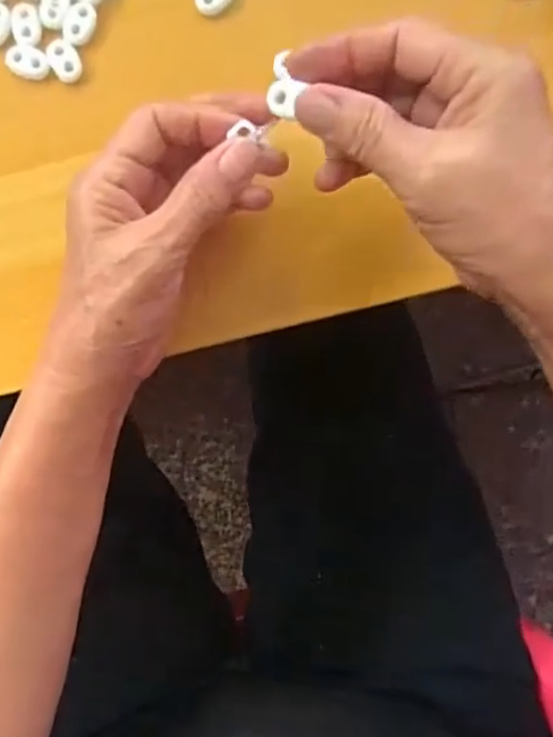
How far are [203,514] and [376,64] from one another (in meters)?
0.663

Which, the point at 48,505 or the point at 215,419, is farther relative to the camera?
the point at 215,419

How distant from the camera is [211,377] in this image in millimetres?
853

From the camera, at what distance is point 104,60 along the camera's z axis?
0.336m

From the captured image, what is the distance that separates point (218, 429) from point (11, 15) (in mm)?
590

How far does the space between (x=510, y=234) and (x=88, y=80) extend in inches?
8.91

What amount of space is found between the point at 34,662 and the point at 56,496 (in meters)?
0.078

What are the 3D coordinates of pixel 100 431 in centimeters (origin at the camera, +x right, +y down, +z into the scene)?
(-8.3, 2.9, 29.0)

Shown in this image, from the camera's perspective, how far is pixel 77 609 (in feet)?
1.007

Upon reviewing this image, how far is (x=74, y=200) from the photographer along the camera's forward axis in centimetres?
27.0

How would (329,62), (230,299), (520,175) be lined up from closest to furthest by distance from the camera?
(520,175) < (329,62) < (230,299)

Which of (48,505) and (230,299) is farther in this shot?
(230,299)

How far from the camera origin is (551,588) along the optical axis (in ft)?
2.873

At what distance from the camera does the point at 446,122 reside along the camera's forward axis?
26.4 cm

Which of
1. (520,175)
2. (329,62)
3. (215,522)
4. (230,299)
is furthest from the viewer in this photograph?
(215,522)

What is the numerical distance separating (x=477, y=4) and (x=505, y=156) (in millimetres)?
168

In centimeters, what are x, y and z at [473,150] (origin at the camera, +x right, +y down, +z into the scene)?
(6.9, -7.9, 25.1)

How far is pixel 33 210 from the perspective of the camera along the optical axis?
325 millimetres

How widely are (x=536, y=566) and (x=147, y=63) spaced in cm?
78.1

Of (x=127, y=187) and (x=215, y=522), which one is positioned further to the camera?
(x=215, y=522)

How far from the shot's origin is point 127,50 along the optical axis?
0.339 m

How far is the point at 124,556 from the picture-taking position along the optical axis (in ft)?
1.581

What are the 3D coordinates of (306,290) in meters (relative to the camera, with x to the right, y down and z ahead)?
(0.014, -0.043, 0.362)
